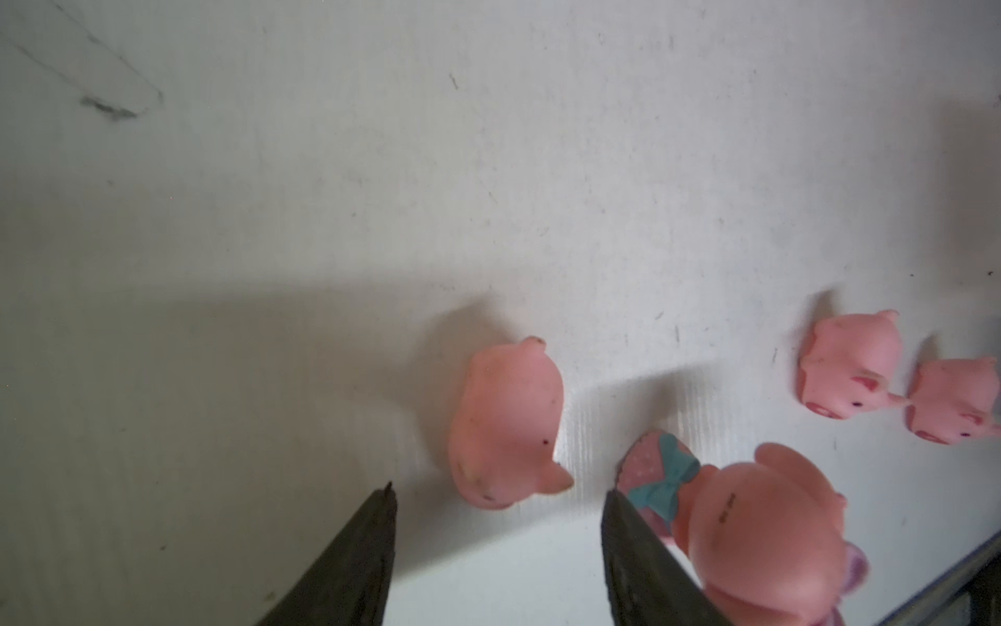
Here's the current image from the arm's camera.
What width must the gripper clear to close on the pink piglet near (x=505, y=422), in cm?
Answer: It's about 3.1 cm across.
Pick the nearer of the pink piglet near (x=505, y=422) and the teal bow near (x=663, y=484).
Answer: The pink piglet, by the look of it.
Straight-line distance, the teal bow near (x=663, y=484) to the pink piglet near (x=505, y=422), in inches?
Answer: It's about 2.8 in.
